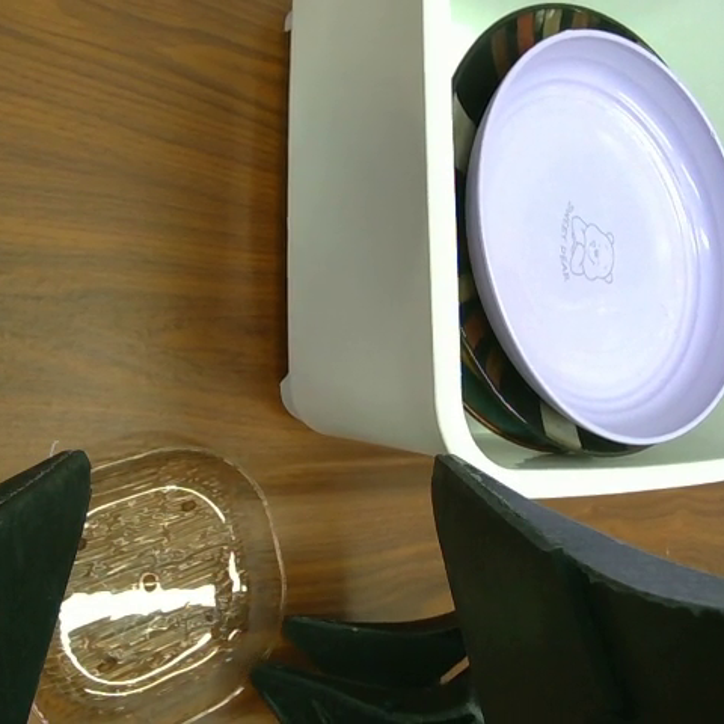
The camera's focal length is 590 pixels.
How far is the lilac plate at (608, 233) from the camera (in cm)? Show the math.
Real size: about 19.5 cm
Opposite edges: (559, 35), (655, 442)
Size in the image = sqrt((655 - 559)^2 + (442 - 35)^2) = 418 px
Distance = focal length * real size / size in the image = 590 * 19.5 / 418 = 27.5 cm
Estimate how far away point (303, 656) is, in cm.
36.1
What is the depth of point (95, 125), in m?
0.324
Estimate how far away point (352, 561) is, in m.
0.389
